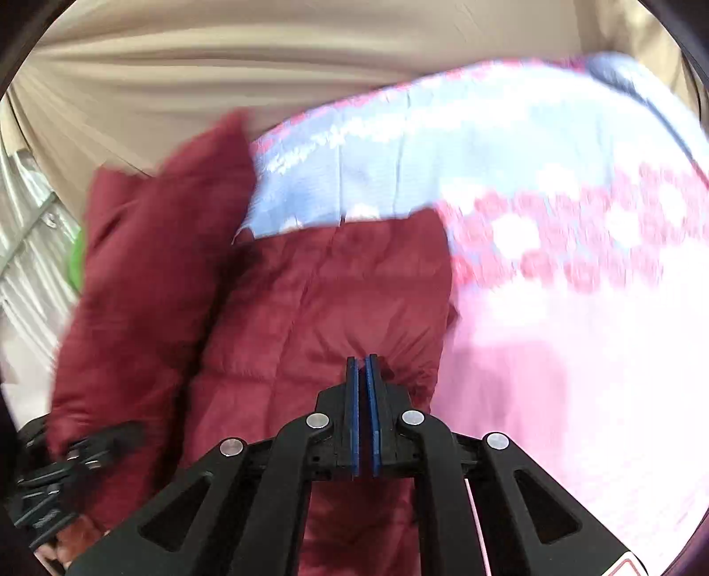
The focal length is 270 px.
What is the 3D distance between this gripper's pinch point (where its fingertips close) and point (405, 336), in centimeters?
3.2

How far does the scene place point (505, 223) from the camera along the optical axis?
0.185m

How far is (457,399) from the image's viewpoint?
140 mm

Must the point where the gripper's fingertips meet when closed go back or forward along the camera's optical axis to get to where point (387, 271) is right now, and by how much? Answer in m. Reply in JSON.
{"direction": "forward", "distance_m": 0.042}

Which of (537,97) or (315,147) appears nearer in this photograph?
(537,97)

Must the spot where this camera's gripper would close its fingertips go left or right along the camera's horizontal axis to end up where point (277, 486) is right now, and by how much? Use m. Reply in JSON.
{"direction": "left", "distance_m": 0.019}

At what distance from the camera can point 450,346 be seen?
16.1 centimetres

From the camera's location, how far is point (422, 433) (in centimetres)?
6.9

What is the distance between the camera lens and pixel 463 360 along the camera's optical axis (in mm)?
152

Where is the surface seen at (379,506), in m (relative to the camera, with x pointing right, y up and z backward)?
(0.011, -0.094, -0.097)

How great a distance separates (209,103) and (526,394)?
1.803ft

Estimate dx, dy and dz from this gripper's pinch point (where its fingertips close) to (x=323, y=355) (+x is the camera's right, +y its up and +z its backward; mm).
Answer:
(-19, 4, -20)

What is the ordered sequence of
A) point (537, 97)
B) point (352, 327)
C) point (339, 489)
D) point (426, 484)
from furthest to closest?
point (537, 97) > point (352, 327) > point (339, 489) > point (426, 484)

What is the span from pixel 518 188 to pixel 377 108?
23.7 centimetres

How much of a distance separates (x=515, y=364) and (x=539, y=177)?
0.540 feet

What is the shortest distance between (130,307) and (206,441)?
0.325ft

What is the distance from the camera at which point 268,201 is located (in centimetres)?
34.2

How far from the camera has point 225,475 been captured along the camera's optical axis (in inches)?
2.08

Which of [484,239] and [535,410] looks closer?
[535,410]

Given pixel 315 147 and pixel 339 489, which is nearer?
pixel 339 489

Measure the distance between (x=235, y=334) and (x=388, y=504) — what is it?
14.7cm

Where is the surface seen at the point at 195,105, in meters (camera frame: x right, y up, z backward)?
(-0.270, 0.325, -0.322)

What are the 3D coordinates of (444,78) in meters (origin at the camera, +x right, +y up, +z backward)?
(0.127, 0.309, -0.282)

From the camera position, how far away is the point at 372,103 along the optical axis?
0.327m

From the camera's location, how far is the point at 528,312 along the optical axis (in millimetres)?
148

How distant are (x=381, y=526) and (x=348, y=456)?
0.067 metres

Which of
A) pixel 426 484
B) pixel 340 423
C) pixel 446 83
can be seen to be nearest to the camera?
pixel 426 484
